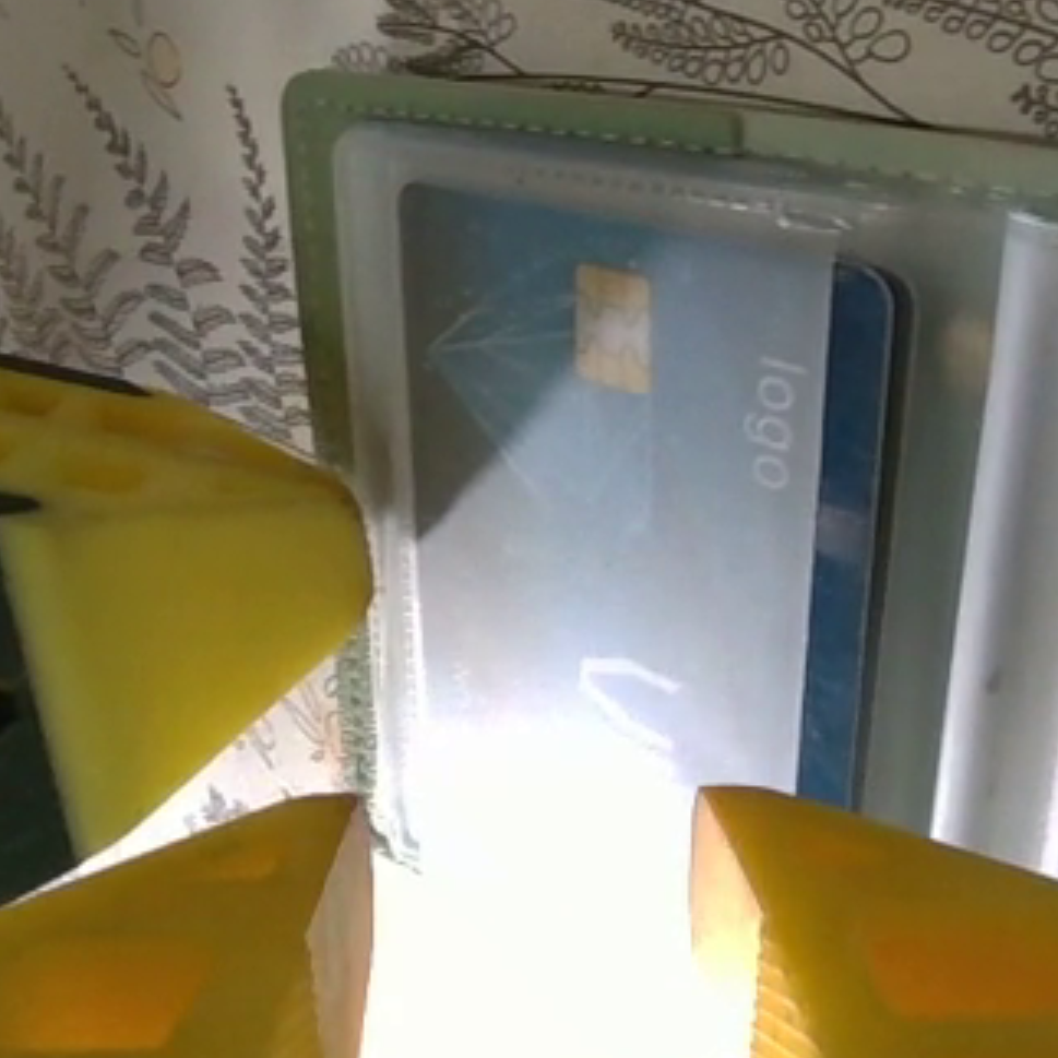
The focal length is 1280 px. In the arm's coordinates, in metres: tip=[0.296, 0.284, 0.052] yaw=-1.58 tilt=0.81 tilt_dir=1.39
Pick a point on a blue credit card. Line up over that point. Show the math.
Blue credit card: pixel (640, 496)
Spot straight below the gripper: (768, 694)
Error right in the picture ≈ -0.014 m
Error up in the picture ≈ 0.015 m
Picture right, in the arm's axes = (cos(yaw), sin(yaw)) = (cos(-1.58), sin(-1.58)) = (-0.009, -1.000)
Picture up, in the arm's axes = (-sin(yaw), cos(yaw)) = (1.000, -0.009)
Move = error right × picture right + error up × picture up = -0.014 × (-0.009, -1.000) + 0.015 × (1.000, -0.009) = (0.015, 0.014) m
New position = tip + move = (0.296, 0.284) + (0.015, 0.014) = (0.311, 0.298) m
Length of the move = √(0.015² + 0.014²) = 0.021 m
Already lined up (within 0.02 m)? 0.021 ≥ 0.02, so no
